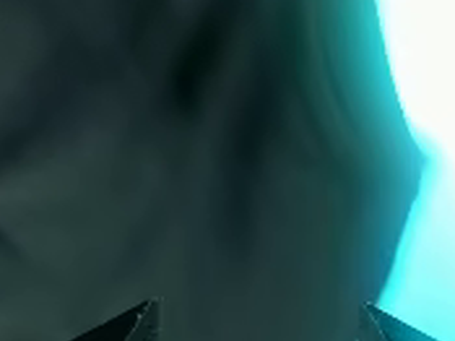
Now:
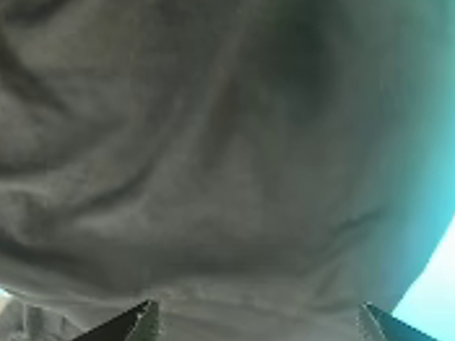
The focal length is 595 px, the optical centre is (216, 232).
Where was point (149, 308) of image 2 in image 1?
on the gripper
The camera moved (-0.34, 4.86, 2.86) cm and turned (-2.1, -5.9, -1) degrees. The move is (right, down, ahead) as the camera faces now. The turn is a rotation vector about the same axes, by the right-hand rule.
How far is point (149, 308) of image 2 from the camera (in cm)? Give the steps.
Same point in image 1: it moves with the camera, so can't triangulate
Estimated depth ≈ 16.1 cm
